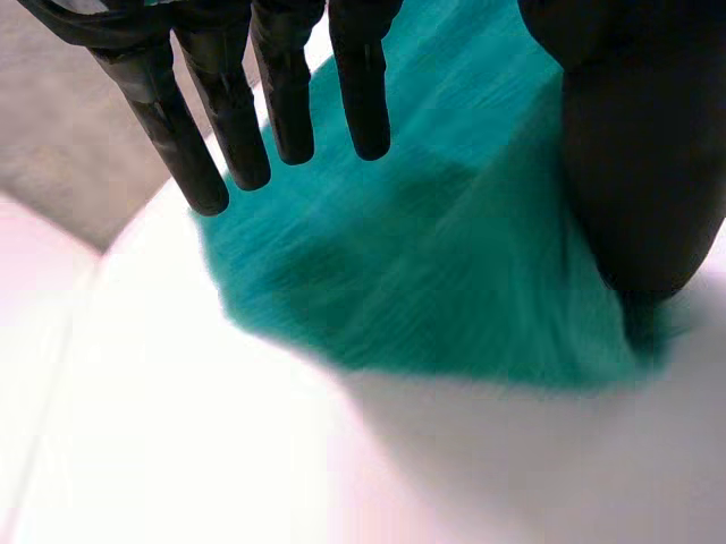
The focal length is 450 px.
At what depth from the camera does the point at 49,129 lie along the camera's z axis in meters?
0.55

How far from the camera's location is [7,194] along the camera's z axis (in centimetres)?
55.0

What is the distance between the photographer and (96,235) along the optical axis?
2.033 ft

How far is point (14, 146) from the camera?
21.15 inches

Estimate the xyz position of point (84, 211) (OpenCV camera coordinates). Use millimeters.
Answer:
(-381, -88, 603)

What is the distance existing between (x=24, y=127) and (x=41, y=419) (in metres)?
0.39

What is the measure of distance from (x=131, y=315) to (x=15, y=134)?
34.6cm

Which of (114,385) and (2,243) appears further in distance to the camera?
(2,243)

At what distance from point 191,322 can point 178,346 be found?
18mm

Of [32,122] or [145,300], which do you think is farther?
[32,122]

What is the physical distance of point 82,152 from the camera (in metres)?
0.57

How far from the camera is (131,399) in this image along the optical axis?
275 mm

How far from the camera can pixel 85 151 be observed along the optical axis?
574mm

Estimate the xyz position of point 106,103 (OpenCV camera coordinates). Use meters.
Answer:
(-0.329, -0.220, 0.562)

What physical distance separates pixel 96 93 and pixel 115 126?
1.66 inches

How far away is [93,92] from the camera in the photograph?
55.1 cm

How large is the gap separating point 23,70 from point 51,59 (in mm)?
33

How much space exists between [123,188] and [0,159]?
0.13 metres

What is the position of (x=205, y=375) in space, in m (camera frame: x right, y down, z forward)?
(-0.085, 0.054, 0.239)

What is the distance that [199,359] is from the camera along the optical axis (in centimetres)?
25.3
